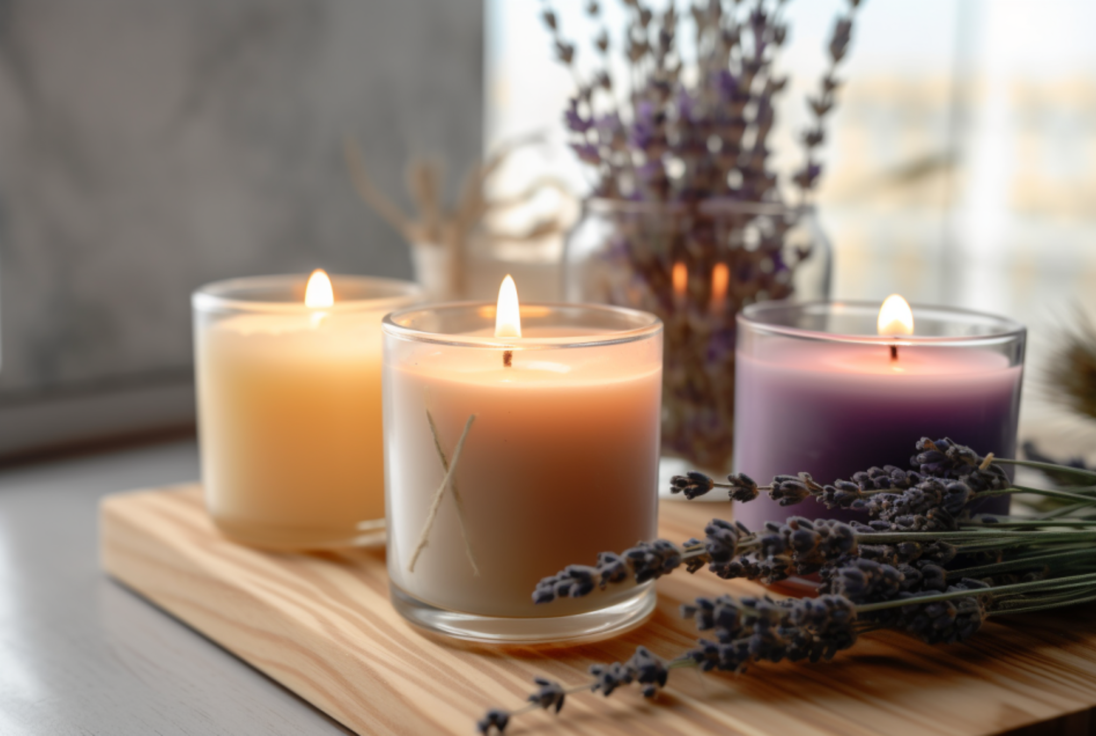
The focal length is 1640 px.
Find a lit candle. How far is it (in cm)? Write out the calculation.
Pixel: (516, 460)
Opposite edges: (490, 637), (539, 305)
Size in pixels = sqrt((539 - 490)^2 + (637 - 305)^2) = 336 px
Physical size ≈ 9.7 cm
Distance = focal length * physical size / size in pixels = 1640 * 9.7 / 336 = 47.3 cm
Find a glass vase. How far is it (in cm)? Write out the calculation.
Pixel: (697, 294)
Opposite edges: (690, 204), (706, 469)
Size in pixels = sqrt((706 - 690)^2 + (469 - 204)^2) = 265 px
Physical size ≈ 9.9 cm
Distance = focal length * physical size / size in pixels = 1640 * 9.9 / 265 = 61.3 cm
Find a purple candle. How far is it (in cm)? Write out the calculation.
Pixel: (866, 391)
Opposite edges: (734, 416), (1022, 368)
Size in pixels = sqrt((1022 - 734)^2 + (416 - 368)^2) = 292 px
Physical size ≈ 8.8 cm
Distance = focal length * physical size / size in pixels = 1640 * 8.8 / 292 = 49.4 cm
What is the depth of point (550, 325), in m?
0.527
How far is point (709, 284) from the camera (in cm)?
60.5
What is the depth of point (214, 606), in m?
0.530
